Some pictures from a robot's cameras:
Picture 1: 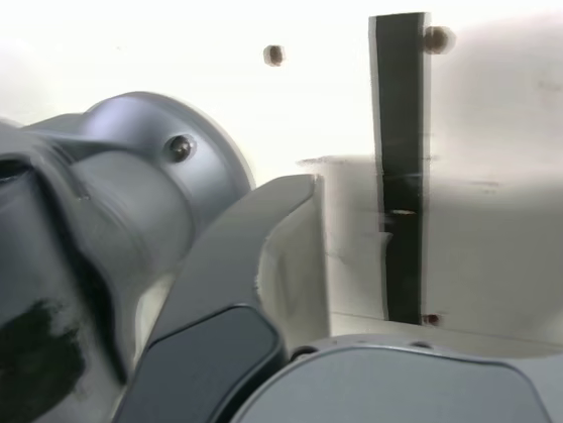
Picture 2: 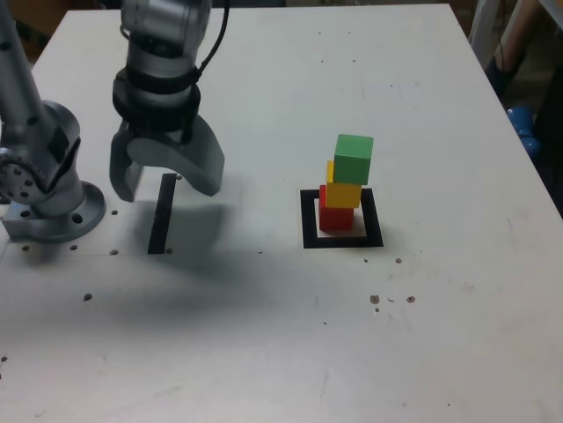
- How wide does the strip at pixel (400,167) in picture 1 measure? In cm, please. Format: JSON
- {"estimate_cm": 2.0}
